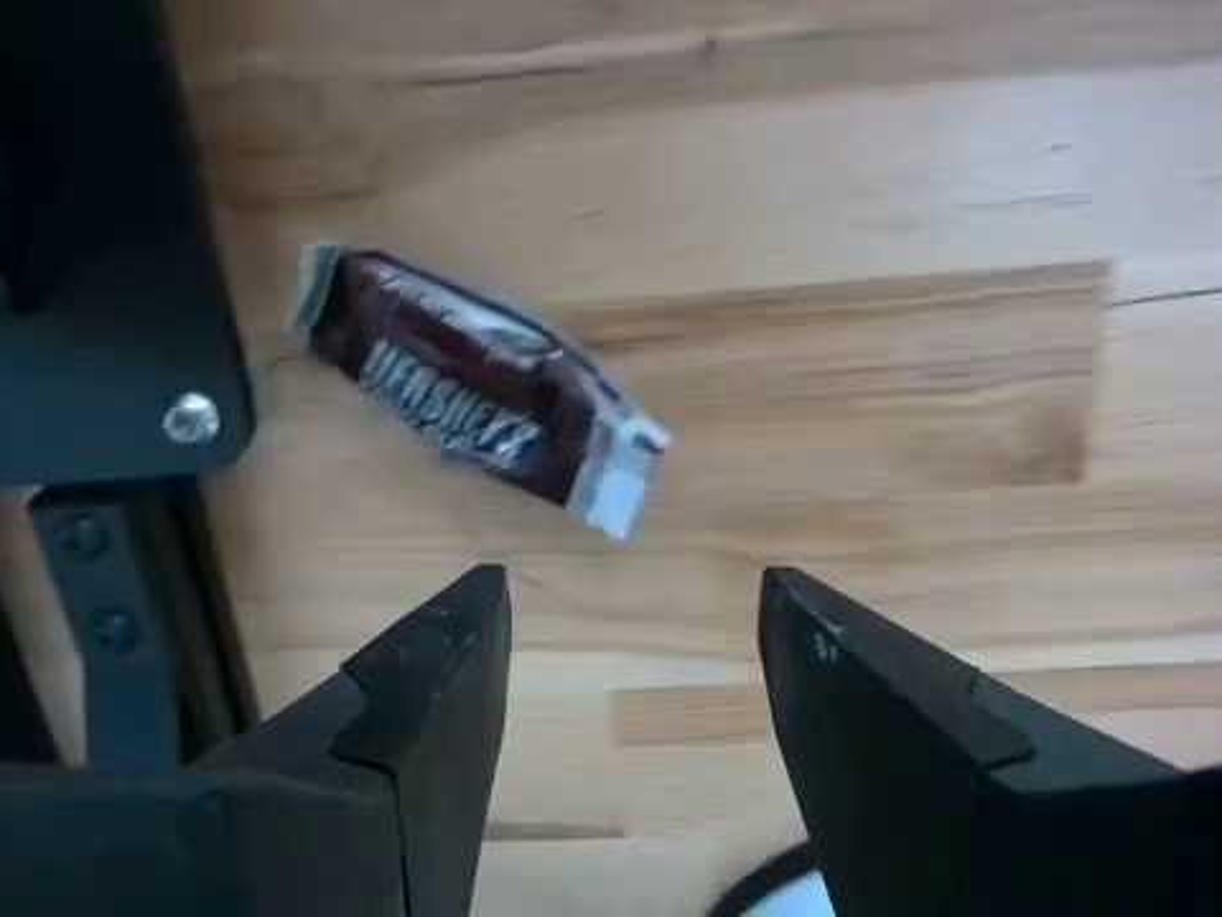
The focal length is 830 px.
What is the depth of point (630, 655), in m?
0.19
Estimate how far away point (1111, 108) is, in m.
0.14
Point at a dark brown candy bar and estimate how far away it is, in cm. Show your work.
Pixel: (474, 406)
Endpoints: (299, 292), (656, 471)
Size in pixels = sqrt((656 - 299)**2 + (471 - 292)**2) = 399 px
True size ~ 7.3 cm
Distance = focal length * true size / size in pixels = 830 * 7.3 / 399 = 15.2 cm
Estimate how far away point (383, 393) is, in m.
0.15
